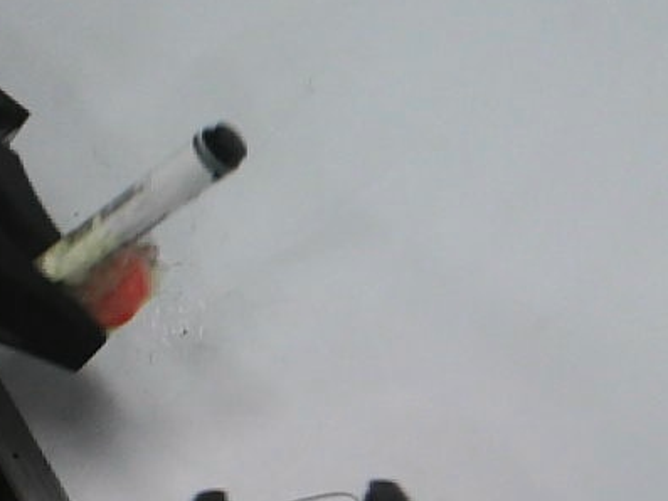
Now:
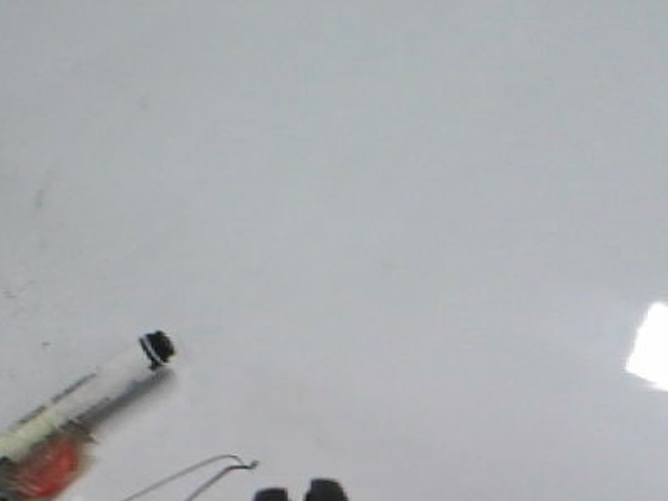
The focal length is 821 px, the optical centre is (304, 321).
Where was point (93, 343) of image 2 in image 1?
[234, 342]
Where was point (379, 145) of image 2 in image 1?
[567, 180]
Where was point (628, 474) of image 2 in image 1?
out of view
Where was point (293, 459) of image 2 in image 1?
out of view
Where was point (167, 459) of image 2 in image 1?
[290, 482]
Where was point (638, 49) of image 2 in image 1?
out of view
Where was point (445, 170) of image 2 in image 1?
[639, 224]
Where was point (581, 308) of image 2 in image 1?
out of view
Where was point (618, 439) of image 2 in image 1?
out of view
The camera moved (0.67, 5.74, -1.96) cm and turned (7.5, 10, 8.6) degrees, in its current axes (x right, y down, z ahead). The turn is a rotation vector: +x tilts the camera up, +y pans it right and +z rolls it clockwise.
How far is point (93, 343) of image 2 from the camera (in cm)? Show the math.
Same point in image 1: (234, 342)
Lens distortion: small
With the camera's turn undone = (234, 342) rotated by (-7.5, -10, -8.6) degrees = (97, 475)
Parallax in y = 475 - 343 = 132 px
Pixels from centre = 475 - 321 = 154 px
Depth = (focal length × move down - pixels from centre × move ahead) / parallax = (821 × 5.74 - 154 × (-1.96)) / 132 = (4712.54 - (-301.84)) / 132 = 5014.38 / 132 = 38.0 cm
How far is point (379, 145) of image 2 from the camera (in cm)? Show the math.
Same point in image 1: (567, 180)
Lens distortion: small
With the camera's turn undone = (567, 180) rotated by (-7.5, -10, -8.6) degrees = (399, 267)
Parallax in y = 267 - 145 = 122 px
Pixels from centre = 267 - 321 = -54 px
Depth = (focal length × move down - pixels from centre × move ahead) / parallax = (821 × 5.74 - (-54) × (-1.96)) / 122 = (4712.54 - 105.84) / 122 = 4606.7 / 122 = 37.8 cm
